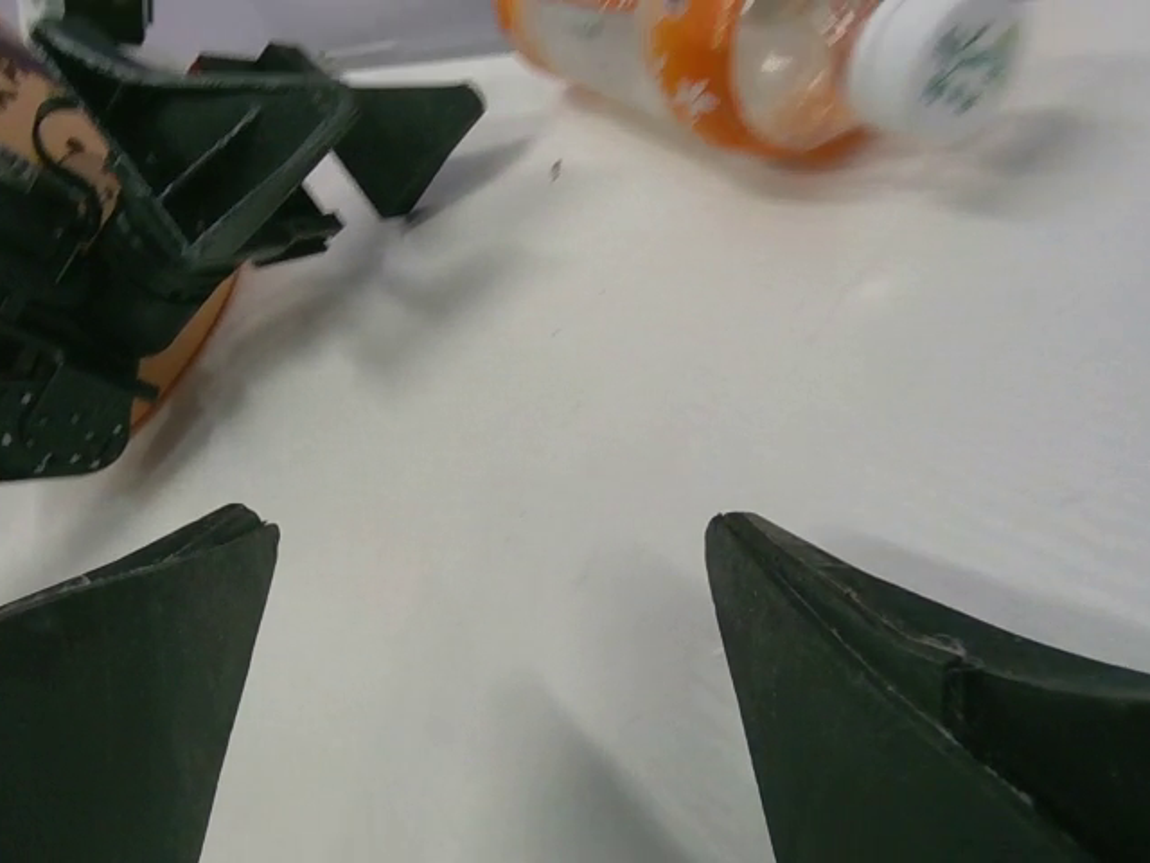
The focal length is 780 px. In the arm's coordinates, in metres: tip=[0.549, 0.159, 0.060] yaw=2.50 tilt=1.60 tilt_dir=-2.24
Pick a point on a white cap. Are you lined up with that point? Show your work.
White cap: pixel (935, 49)
Where the gripper would land if lowered straight down: (625, 626)
Error right in the image ≈ 0.108 m
Error up in the image ≈ 0.077 m
Image right, in the arm's axes = (cos(yaw), sin(yaw)) = (cos(2.50), sin(2.50)) = (-0.801, 0.598)
Image up, in the arm's axes = (-sin(yaw), cos(yaw)) = (-0.598, -0.801)
Move = error right · image right + error up · image up = 0.108 · (-0.801, 0.598) + 0.077 · (-0.598, -0.801) = (-0.133, 0.003) m
Goal = tip + move = (0.549, 0.159) + (-0.133, 0.003) = (0.416, 0.162) m
Distance to move = √((-0.133)² + 0.003²) = 0.133 m
Lined up (within 0.02 m)? 0.133 ≥ 0.02, so no
